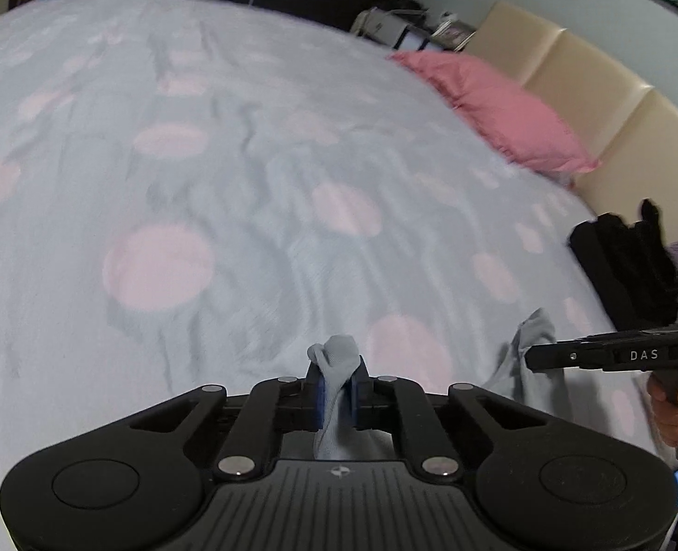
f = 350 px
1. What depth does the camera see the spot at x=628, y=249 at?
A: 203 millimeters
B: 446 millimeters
B
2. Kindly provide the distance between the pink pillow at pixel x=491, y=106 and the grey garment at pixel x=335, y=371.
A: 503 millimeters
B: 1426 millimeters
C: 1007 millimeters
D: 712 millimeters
C
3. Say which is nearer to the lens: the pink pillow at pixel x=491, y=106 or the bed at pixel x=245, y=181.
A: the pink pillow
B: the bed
B
